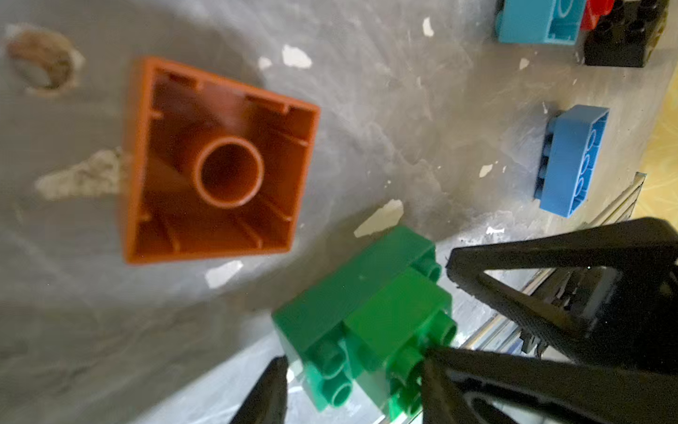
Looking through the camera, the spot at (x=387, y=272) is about 4.6 inches away.
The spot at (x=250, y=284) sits 3.9 inches from the camera.
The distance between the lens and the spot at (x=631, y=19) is 7.1 inches.
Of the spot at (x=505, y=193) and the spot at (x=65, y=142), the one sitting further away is the spot at (x=505, y=193).
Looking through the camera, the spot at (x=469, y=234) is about 7.1 inches away.
